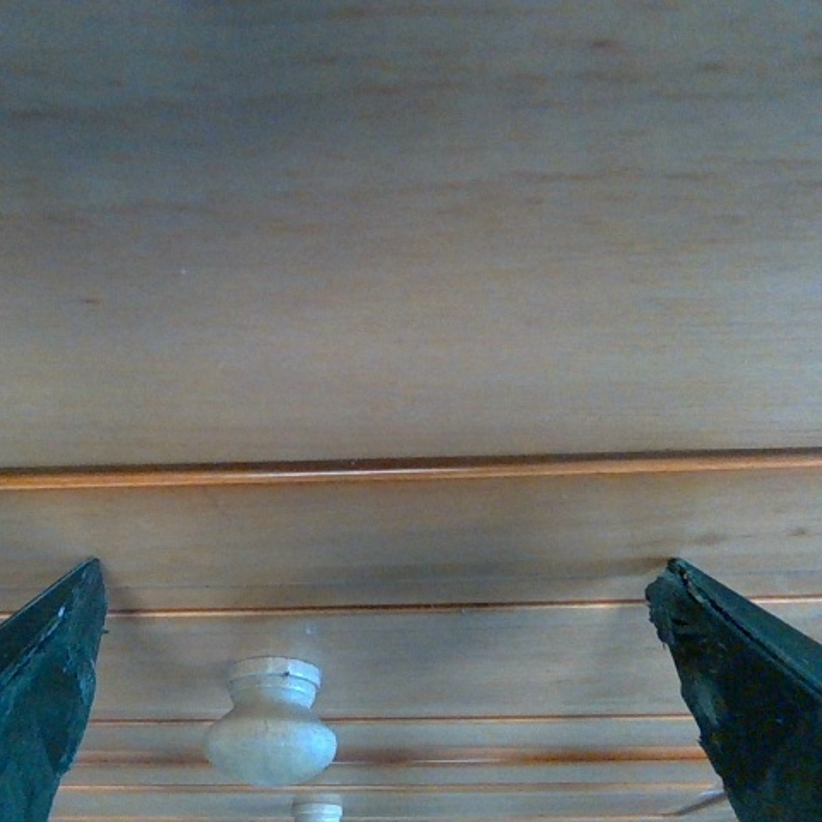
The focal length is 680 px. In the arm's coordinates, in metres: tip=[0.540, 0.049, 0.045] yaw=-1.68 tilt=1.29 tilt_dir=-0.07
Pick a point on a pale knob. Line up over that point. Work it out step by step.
Pale knob: at (273, 728)
Where the gripper would land: (366, 572)
Error right in the image ≈ -0.018 m
Error up in the image ≈ -0.009 m
Image right, in the arm's axes = (cos(yaw), sin(yaw)) = (cos(-1.68), sin(-1.68)) = (-0.109, -0.994)
Image up, in the arm's axes = (-sin(yaw), cos(yaw)) = (0.994, -0.109)
Move = error right × image right + error up × image up = -0.018 × (-0.109, -0.994) + (-0.009) × (0.994, -0.109) = (-0.007, 0.019) m
Target = tip + move = (0.540, 0.049) + (-0.007, 0.019) = (0.533, 0.068) m
Length of the move = √((-0.007)² + 0.019²) = 0.02025 m
Lined up before the move (within 0.02 m)? 0.02025 ≥ 0.02, so no
